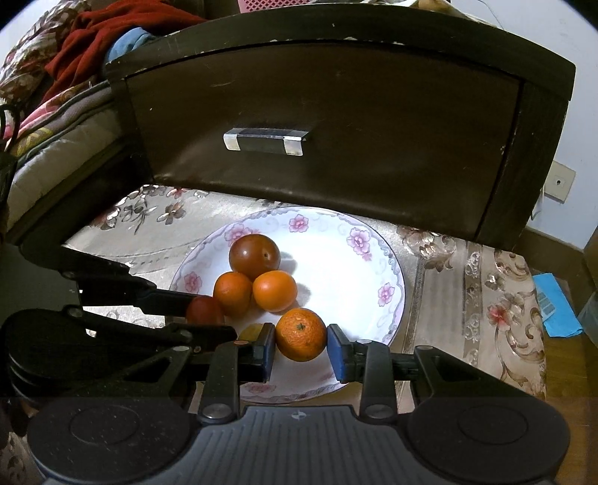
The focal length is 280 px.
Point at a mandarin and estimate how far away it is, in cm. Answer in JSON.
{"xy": [301, 334], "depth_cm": 13.1}
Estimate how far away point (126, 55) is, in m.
0.23
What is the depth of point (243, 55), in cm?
20.4
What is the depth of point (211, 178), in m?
0.34
